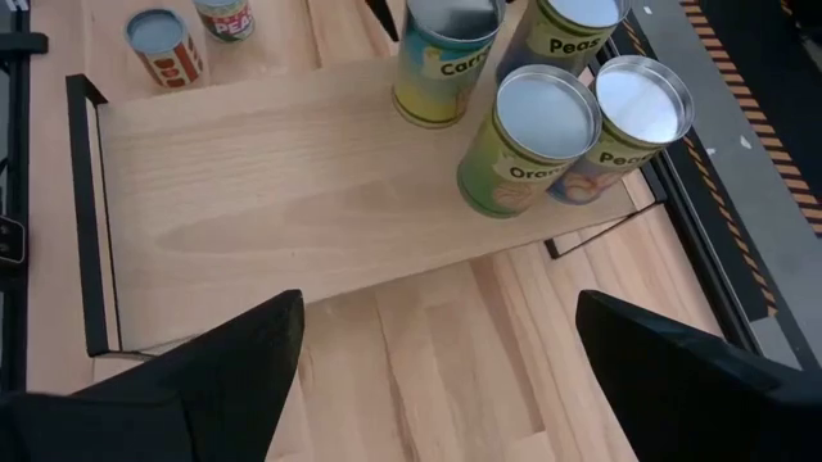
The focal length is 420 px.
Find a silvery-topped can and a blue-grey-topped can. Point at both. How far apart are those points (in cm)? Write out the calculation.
Silvery-topped can: pixel (226, 18), depth ≈ 50.7 cm
Blue-grey-topped can: pixel (452, 26), depth ≈ 28.2 cm
Gap in the image plane ≈ 28.2 cm
Depth gap = 50.7 - 28.2 = 22.5 cm
Total distance = √(gap in the image plane² + depth gap²) = √(28.2² + 22.5²) = 36.1 cm
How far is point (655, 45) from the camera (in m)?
1.78
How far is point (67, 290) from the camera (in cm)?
40.9
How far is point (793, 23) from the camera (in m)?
1.94
